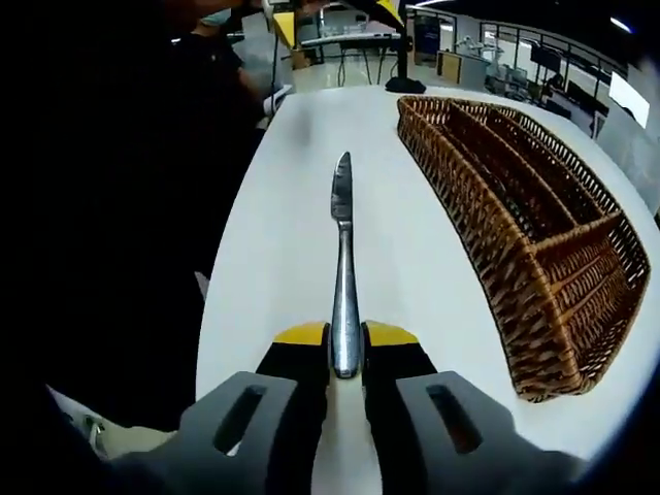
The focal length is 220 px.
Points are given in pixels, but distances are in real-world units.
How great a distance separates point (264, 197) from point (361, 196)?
0.099 metres

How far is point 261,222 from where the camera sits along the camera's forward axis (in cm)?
19.1

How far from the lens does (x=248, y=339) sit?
0.121 meters

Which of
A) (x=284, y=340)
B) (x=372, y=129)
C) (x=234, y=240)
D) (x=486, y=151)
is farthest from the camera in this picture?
(x=372, y=129)

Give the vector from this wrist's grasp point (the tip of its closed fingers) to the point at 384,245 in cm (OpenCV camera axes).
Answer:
(2.1, -4.3, 3.3)

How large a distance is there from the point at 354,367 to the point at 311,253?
0.089 m

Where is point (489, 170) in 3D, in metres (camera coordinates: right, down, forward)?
(0.170, -0.068, 0.202)

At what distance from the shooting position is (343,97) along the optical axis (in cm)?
42.5

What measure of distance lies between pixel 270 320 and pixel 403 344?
8.8cm

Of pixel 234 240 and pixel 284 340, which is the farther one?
pixel 234 240

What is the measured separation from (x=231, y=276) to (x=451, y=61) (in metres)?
5.530

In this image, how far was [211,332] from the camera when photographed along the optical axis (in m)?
0.124

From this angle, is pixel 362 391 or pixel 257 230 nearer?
pixel 362 391

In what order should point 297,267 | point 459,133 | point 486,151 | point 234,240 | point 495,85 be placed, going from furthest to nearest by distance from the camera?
1. point 495,85
2. point 459,133
3. point 486,151
4. point 234,240
5. point 297,267

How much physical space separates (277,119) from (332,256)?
33.9cm

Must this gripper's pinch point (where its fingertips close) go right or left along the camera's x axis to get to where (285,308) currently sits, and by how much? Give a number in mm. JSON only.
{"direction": "left", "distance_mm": 48}

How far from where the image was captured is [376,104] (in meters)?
0.373

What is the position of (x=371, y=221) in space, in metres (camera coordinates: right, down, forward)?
(0.025, -0.007, 0.178)

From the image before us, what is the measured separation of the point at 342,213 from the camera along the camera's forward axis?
0.596 feet

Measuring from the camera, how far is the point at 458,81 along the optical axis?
3.438 m

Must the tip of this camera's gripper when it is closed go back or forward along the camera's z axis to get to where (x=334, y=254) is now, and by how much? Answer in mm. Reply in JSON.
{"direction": "forward", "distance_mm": 33}

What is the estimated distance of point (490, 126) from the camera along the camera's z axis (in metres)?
0.265

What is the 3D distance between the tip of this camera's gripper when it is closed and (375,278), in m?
0.030

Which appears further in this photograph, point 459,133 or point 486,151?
point 459,133

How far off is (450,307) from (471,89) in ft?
18.036

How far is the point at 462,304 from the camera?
12.2cm

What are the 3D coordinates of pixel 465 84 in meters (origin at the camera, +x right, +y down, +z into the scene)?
(2.746, -3.215, 3.426)
